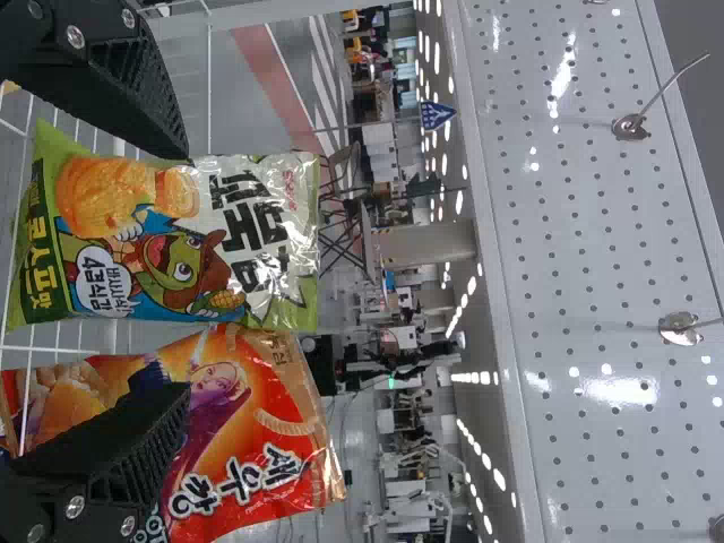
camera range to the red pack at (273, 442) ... 12.9 in.
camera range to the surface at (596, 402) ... 13.4 in.
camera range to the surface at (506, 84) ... 16.0 in.
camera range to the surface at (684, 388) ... 13.2 in.
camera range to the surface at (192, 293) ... 13.0 in.
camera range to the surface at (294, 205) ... 15.1 in.
